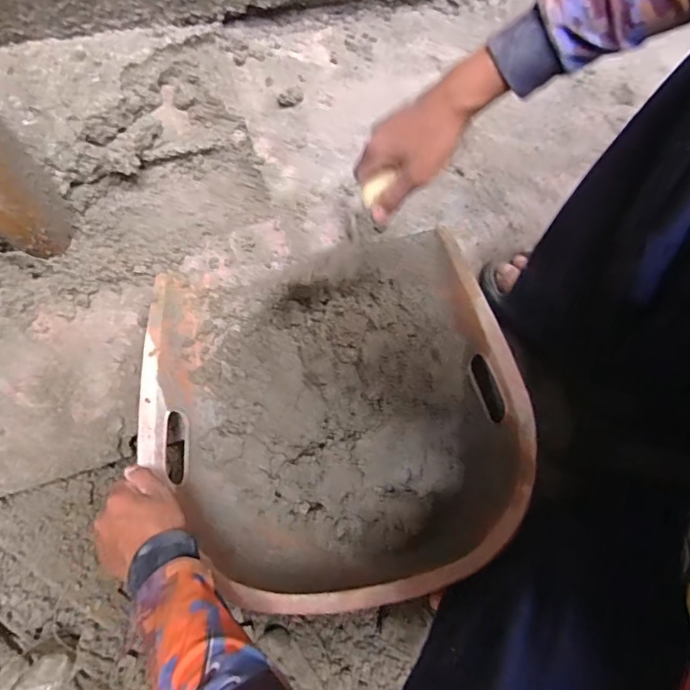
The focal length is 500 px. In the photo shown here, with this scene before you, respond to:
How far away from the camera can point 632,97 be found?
766 millimetres

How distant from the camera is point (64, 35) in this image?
675mm

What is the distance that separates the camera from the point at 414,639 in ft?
1.881

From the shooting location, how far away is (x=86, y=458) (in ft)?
1.997

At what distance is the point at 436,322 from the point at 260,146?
0.353 meters

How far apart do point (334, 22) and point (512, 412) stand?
0.634 meters

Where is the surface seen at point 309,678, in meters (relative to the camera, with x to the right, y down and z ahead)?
(-0.041, 0.390, 0.583)

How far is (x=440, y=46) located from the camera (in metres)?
0.776

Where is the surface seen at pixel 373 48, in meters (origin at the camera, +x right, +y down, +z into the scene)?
(0.044, -0.448, 0.754)

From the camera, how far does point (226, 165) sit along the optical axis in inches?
28.12

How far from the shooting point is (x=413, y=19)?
0.777 m

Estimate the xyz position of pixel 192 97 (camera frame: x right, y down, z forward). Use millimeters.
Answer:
(-216, -352, 708)

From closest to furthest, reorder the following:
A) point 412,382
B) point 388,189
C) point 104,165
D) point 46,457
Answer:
point 388,189, point 412,382, point 46,457, point 104,165

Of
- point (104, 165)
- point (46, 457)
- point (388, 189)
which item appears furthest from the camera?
point (104, 165)

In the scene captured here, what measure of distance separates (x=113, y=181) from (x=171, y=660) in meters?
0.591

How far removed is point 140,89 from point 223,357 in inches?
15.60

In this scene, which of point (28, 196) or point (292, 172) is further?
point (292, 172)

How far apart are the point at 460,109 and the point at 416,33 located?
47.4 cm

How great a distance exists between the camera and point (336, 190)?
2.307 feet

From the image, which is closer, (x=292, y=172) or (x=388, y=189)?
(x=388, y=189)

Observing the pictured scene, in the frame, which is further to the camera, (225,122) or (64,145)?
(225,122)

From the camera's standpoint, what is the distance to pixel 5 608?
613 millimetres

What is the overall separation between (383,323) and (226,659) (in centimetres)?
36.1
